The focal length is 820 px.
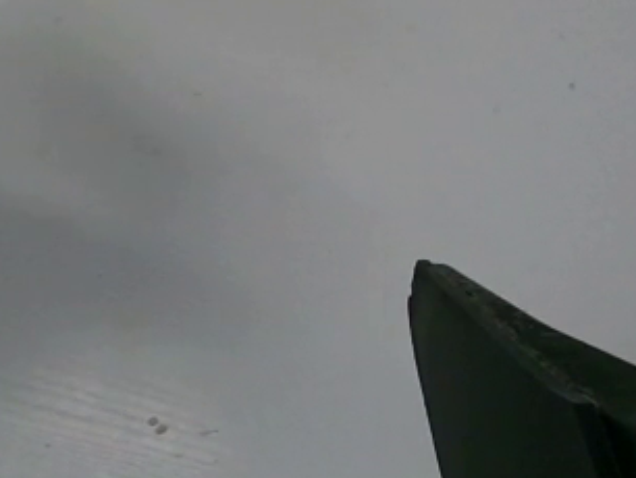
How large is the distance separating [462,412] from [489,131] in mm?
243

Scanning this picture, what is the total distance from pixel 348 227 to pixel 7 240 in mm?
132

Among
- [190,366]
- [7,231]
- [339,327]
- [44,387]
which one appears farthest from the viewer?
[339,327]

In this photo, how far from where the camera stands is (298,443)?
347 mm

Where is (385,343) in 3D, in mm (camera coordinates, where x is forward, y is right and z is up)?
(354, 27, -44)

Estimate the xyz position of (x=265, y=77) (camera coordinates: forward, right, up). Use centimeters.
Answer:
(29.1, -1.9, 5.8)

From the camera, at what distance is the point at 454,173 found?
1.134ft

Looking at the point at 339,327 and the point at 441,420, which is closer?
the point at 441,420

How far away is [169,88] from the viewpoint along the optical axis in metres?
0.274

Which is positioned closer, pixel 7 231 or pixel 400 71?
pixel 7 231

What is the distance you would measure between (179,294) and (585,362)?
8.48 inches

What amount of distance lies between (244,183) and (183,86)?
44mm

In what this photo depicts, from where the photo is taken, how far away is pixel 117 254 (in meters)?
0.282

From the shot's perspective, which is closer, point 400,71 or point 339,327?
point 400,71

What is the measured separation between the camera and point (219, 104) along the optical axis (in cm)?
28.5

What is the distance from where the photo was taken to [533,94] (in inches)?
13.94

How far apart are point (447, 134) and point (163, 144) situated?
12.1cm

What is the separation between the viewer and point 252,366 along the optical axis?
1.063ft

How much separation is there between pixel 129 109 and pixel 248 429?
5.49 inches

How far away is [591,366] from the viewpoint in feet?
0.322

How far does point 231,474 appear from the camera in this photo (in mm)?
335

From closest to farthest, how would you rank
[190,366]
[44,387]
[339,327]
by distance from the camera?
[44,387]
[190,366]
[339,327]

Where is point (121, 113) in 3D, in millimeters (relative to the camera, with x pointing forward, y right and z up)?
(268, -66, 42)
